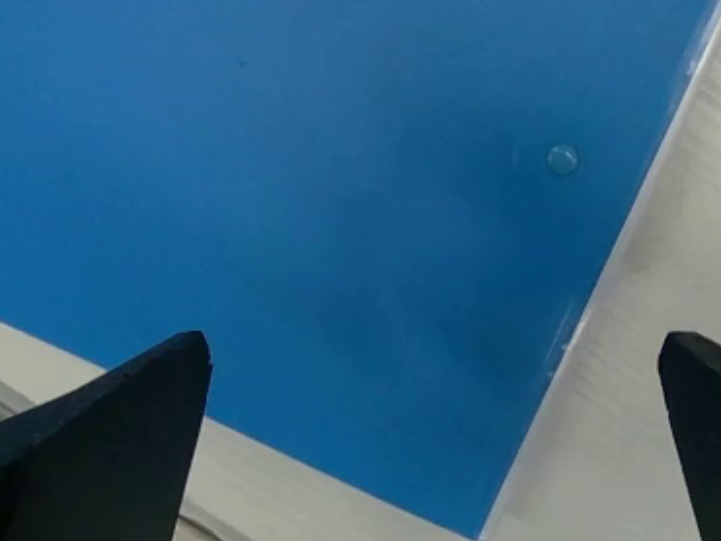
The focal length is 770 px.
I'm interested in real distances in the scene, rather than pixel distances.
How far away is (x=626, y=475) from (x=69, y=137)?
0.196 meters

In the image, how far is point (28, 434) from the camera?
0.330 ft

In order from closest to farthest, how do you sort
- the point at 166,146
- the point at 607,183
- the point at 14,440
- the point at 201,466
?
the point at 14,440 < the point at 607,183 < the point at 166,146 < the point at 201,466

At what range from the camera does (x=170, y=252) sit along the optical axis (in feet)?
0.773

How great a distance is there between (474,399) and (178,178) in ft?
0.352

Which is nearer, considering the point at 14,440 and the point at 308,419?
the point at 14,440

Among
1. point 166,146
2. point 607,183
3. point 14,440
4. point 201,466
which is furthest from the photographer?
point 201,466

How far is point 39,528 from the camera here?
0.309ft

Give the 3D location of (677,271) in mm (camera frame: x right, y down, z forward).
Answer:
(90, 0, 211)

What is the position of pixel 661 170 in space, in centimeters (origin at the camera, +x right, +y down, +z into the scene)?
(8.3, -2.8, 20.4)

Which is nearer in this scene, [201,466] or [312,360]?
[312,360]

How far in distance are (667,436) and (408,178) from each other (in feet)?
0.363

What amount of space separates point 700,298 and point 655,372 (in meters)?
0.026

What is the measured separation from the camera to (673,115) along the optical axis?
188mm

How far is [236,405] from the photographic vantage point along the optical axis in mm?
244

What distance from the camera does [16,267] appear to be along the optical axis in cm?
25.0

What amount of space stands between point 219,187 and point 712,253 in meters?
0.142

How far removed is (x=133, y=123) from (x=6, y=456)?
0.150m

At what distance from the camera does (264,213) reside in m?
0.224

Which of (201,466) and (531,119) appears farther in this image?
(201,466)

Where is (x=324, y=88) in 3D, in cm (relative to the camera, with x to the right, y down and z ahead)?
(-1.0, -5.0, 21.0)

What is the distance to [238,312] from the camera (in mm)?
235

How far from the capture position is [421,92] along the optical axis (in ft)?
0.667
